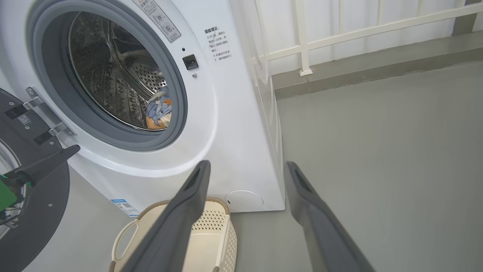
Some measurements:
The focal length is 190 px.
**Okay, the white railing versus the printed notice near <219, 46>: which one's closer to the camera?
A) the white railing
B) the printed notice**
B) the printed notice

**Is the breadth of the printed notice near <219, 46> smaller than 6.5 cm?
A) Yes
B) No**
A) Yes

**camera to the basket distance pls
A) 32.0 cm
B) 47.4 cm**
B) 47.4 cm

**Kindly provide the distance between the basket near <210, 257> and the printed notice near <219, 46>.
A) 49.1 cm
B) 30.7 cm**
A) 49.1 cm

